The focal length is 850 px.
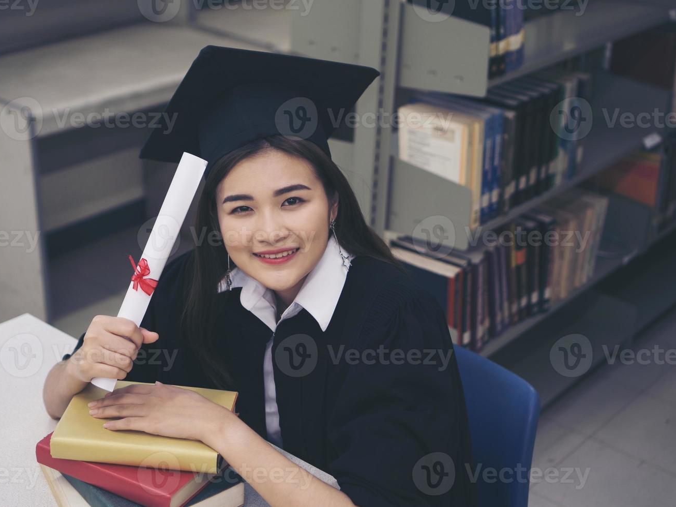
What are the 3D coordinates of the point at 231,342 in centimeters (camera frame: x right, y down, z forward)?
(-19, 16, 155)

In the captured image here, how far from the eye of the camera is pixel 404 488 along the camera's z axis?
4.08 ft

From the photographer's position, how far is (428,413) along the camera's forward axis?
131 centimetres

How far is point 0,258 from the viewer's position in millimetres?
2990

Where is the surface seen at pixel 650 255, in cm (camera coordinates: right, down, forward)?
(149, 1, 407)

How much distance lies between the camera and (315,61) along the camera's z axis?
1.39 metres

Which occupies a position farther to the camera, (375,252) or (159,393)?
(375,252)

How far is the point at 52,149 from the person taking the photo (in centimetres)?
326

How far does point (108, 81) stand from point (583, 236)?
5.69ft

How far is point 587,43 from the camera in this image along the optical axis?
258 centimetres

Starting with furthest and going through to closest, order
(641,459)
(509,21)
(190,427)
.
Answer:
(641,459), (509,21), (190,427)

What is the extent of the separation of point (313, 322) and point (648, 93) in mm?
2263

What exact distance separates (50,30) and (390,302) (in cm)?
242

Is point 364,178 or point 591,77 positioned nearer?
point 364,178

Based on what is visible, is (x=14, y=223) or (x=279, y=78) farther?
(x=14, y=223)

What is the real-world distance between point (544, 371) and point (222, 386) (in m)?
1.84

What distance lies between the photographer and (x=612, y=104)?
10.9 feet

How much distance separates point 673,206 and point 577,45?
50.1 inches

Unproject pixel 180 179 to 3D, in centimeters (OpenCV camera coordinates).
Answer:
(-22, -10, 121)

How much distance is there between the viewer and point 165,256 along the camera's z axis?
4.02 ft

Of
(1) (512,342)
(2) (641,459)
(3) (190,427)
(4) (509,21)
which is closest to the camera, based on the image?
(3) (190,427)

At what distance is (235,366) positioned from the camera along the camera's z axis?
1.56 meters

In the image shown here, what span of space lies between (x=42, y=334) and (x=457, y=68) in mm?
1198
